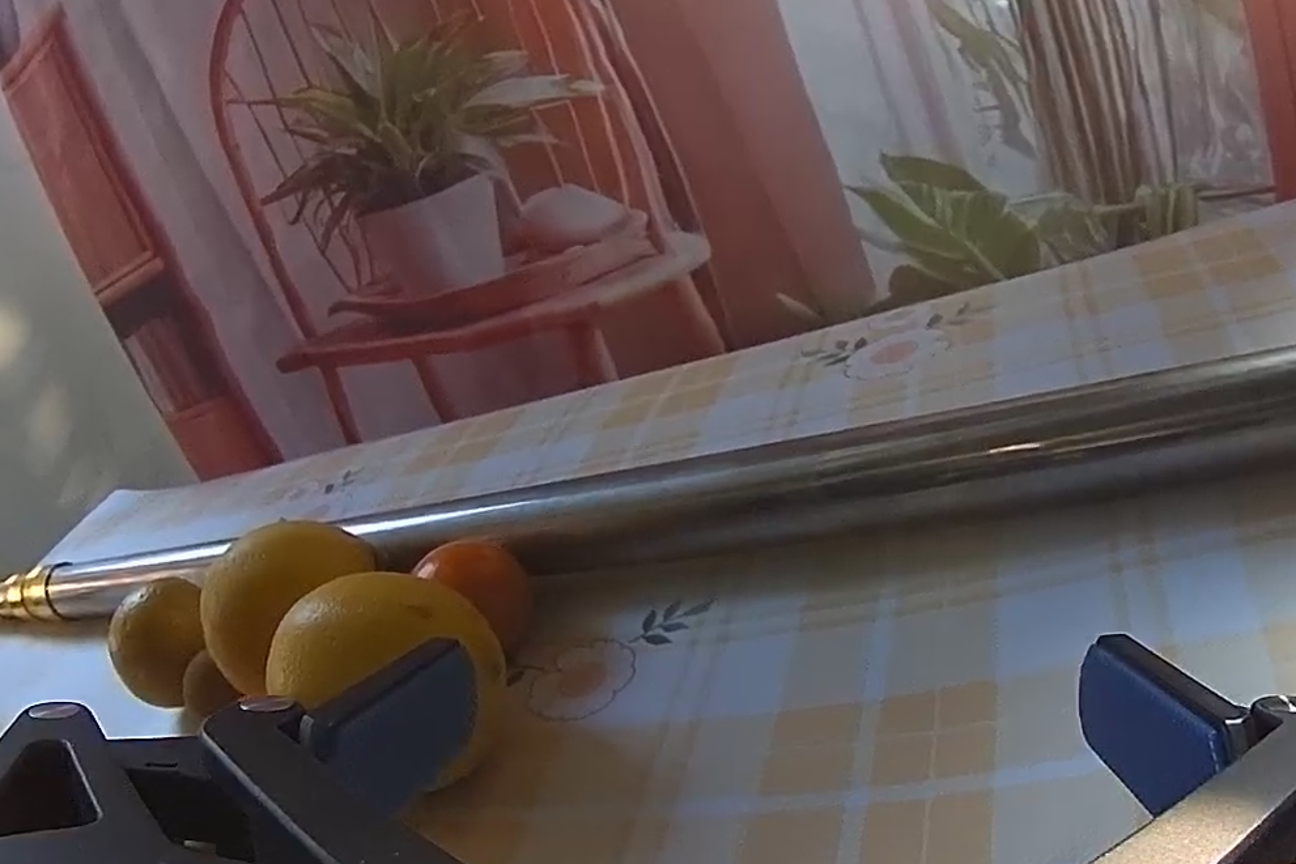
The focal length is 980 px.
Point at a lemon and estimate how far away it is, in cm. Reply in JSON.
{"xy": [281, 561], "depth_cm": 25.9}
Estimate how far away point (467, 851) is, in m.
0.201
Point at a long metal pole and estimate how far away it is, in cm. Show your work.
Position in the image: (1218, 418)
Endpoints: (1106, 382), (1126, 492)
Size in pixels = √((1126 − 1106)² + (492 − 382)²) = 112 px
Physical size ≈ 2.6 cm
Distance = focal length × physical size ÷ size in pixels = 980 × 2.6 ÷ 112 = 22.8 cm
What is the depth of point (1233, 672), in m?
0.171
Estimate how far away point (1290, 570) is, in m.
0.186
